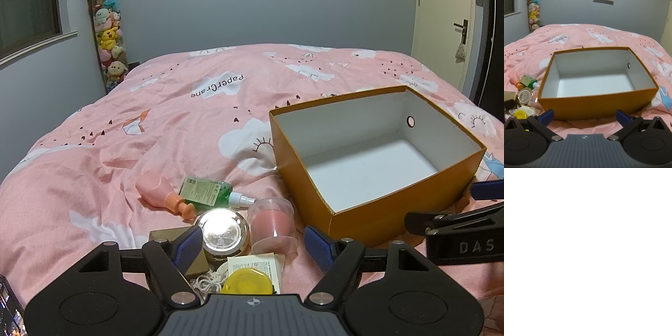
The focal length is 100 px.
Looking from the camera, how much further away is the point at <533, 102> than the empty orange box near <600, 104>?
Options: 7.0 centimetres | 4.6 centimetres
4.6 centimetres
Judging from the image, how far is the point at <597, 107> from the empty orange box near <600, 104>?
1.4 centimetres
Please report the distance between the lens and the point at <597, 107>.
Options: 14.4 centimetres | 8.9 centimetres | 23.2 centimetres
23.2 centimetres
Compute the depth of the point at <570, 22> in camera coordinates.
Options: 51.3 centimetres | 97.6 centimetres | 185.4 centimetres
185.4 centimetres
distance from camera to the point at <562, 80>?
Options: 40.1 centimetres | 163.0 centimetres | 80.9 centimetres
40.1 centimetres
